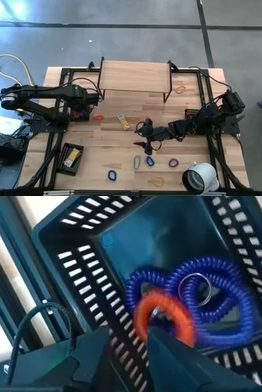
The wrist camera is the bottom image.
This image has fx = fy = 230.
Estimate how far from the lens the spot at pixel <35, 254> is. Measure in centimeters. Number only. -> 19.5
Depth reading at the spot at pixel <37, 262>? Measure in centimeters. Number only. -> 19.4
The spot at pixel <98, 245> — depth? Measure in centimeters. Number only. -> 18.6
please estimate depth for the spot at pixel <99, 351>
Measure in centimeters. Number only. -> 7.7
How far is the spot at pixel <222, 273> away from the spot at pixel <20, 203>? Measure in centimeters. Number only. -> 17.7
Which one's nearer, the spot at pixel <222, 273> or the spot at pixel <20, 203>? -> spot at pixel <222, 273>
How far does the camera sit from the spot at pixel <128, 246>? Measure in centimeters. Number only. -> 18.2
